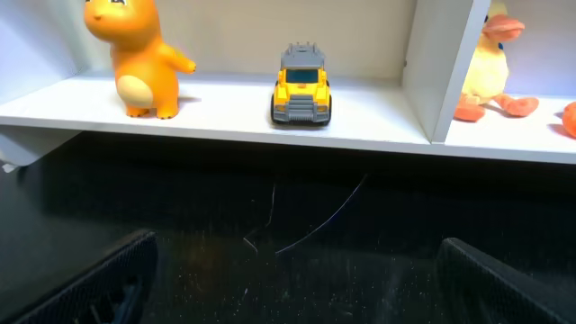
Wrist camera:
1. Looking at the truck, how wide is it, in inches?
Somewhere near 2.0 inches.
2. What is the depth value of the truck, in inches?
Approximately 11.2 inches.
